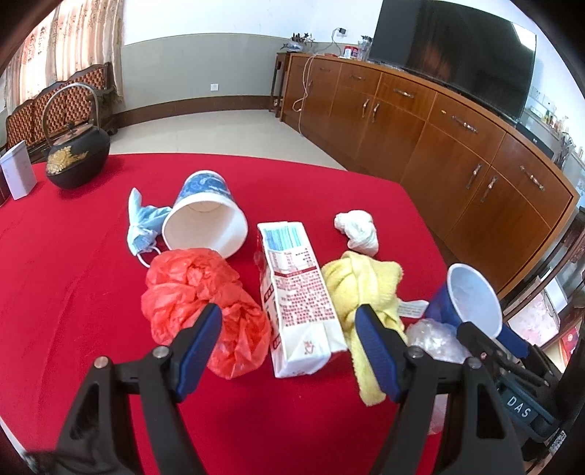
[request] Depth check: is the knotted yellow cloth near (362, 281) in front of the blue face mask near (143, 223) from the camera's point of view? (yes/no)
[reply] Yes.
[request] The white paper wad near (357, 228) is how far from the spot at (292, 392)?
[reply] 0.169 m.
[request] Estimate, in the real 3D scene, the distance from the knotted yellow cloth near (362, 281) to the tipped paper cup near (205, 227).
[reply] 0.134 m.
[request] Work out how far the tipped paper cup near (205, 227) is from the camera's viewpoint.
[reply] 0.183 m.
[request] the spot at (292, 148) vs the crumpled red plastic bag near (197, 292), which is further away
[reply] The spot at (292, 148).
